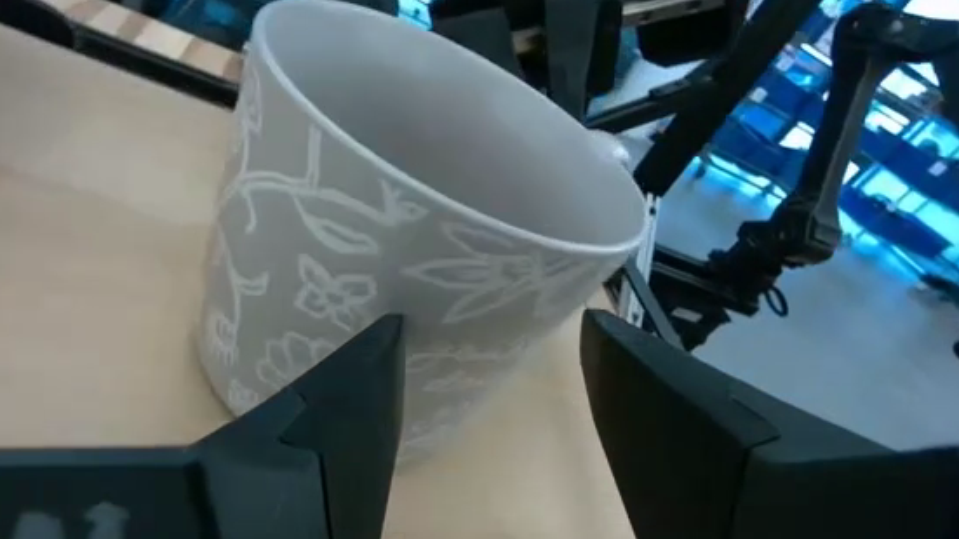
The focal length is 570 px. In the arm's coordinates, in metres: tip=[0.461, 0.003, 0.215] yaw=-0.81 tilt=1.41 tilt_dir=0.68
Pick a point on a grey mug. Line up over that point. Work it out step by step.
Grey mug: at (416, 251)
Spot straight below the gripper: (491, 337)
Error right in the picture ≈ -0.021 m
Error up in the picture ≈ 0.002 m
Picture right, in the arm's axes = (cos(yaw), sin(yaw)) = (cos(-0.81), sin(-0.81)) = (0.689, -0.724)
Picture up, in the arm's axes = (-sin(yaw), cos(yaw)) = (0.724, 0.689)
Move = error right × picture right + error up × picture up = -0.021 × (0.689, -0.724) + 0.002 × (0.724, 0.689) = (-0.013, 0.017) m
New position = tip + move = (0.461, 0.003) + (-0.013, 0.017) = (0.448, 0.020) m
Length of the move = √((-0.013)² + 0.017²) = 0.021 m
Lined up to begin with (within 0.02 m)? 0.021 ≥ 0.02, so no
